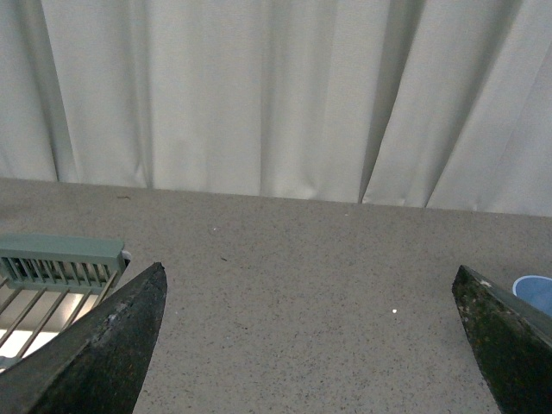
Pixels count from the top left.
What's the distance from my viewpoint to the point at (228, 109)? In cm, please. 56.8 centimetres.
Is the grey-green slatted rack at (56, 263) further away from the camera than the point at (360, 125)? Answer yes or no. No.
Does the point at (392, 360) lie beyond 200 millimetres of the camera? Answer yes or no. Yes.
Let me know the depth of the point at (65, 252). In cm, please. 46.6 centimetres.
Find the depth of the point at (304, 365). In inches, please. 14.7 inches.
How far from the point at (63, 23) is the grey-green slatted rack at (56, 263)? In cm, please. 34.8 centimetres.
